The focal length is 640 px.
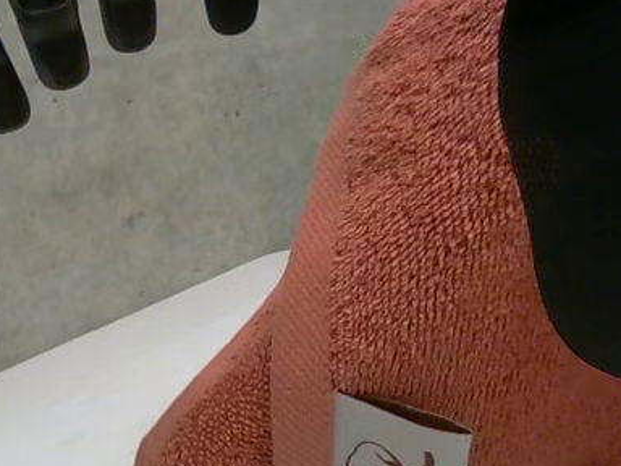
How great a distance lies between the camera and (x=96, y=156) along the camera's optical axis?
72.6 cm

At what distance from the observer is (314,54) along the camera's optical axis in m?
1.082

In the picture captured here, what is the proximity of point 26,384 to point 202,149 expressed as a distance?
42.1 centimetres

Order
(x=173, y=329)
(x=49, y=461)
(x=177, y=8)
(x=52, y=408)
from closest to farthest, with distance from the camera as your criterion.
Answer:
(x=49, y=461)
(x=52, y=408)
(x=173, y=329)
(x=177, y=8)

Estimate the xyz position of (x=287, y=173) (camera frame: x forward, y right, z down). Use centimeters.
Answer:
(99.8, -3.8, -9.1)

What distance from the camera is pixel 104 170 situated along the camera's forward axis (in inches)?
28.83

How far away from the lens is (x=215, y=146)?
0.882 meters

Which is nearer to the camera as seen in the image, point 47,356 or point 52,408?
point 52,408

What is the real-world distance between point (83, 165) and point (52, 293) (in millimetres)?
151

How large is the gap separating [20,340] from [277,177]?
473 mm

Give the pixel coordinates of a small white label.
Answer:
[398, 465]

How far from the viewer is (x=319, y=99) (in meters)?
1.080

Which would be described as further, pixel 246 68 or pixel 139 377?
pixel 246 68

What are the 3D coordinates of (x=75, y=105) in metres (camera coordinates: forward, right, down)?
(0.708, -0.268, -0.144)

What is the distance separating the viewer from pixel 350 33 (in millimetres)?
1172

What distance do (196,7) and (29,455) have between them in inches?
26.29

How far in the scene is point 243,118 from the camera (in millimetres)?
932

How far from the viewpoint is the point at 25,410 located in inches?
18.53
